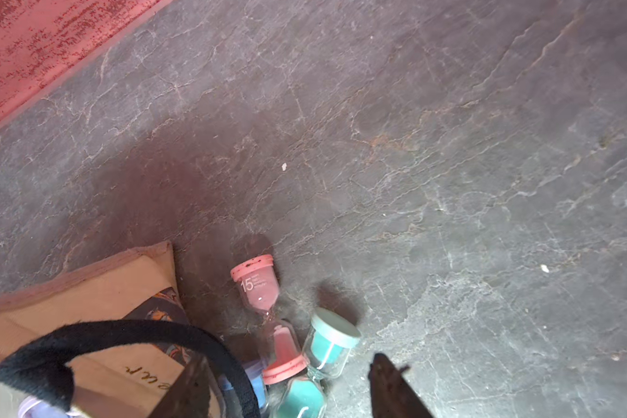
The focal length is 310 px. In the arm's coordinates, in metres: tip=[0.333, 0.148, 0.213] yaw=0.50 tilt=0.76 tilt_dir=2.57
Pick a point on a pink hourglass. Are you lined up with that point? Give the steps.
Pink hourglass: pixel (262, 295)
Spot straight below the gripper: (380, 302)
Offset right in the image ≈ -0.099 m
Offset up in the image ≈ 0.004 m
Image right, in the arm's axes = (cos(yaw), sin(yaw)) = (cos(0.50), sin(0.50)) = (0.878, 0.479)
Image up, in the arm's axes = (-sin(yaw), cos(yaw)) = (-0.479, 0.878)
Move = offset right · image right + offset up · image up = -0.099 · (0.878, 0.479) + 0.004 · (-0.479, 0.878) = (-0.089, -0.044) m
Goal = tip + move = (0.333, 0.148) + (-0.089, -0.044) = (0.244, 0.104) m
Length of the move = √((-0.089)² + (-0.044)²) = 0.099 m
Lined up (within 0.02 m)? 0.099 ≥ 0.02, so no
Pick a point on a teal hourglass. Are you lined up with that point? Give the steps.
Teal hourglass: pixel (304, 400)
Spot straight below the gripper: (380, 302)
Offset right in the image ≈ -0.064 m
Offset up in the image ≈ -0.078 m
Image right, in the arm's axes = (cos(yaw), sin(yaw)) = (cos(0.50), sin(0.50)) = (0.878, 0.479)
Image up, in the arm's axes = (-sin(yaw), cos(yaw)) = (-0.479, 0.878)
Move = offset right · image right + offset up · image up = -0.064 · (0.878, 0.479) + (-0.078) · (-0.479, 0.878) = (-0.019, -0.099) m
Goal = tip + move = (0.333, 0.148) + (-0.019, -0.099) = (0.314, 0.049) m
Length of the move = √((-0.019)² + (-0.099)²) = 0.101 m
Lined up (within 0.02 m)? 0.101 ≥ 0.02, so no
